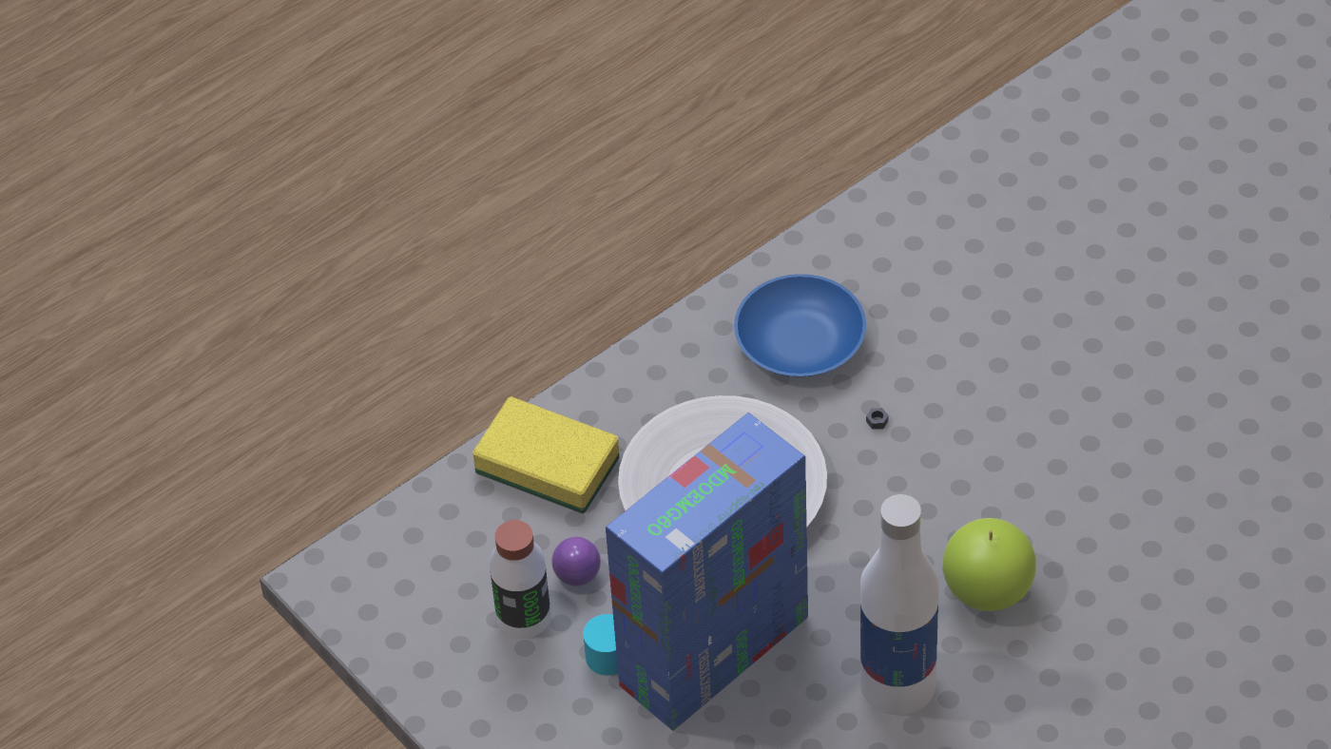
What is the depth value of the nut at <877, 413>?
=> 3.13 m
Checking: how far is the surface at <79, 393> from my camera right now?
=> 4.10 m
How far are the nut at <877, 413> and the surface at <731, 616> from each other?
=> 0.30 m
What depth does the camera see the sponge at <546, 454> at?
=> 3.09 m
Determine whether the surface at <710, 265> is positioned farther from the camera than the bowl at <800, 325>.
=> Yep
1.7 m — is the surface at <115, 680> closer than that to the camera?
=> Nope
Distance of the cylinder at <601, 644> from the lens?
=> 2.96 m
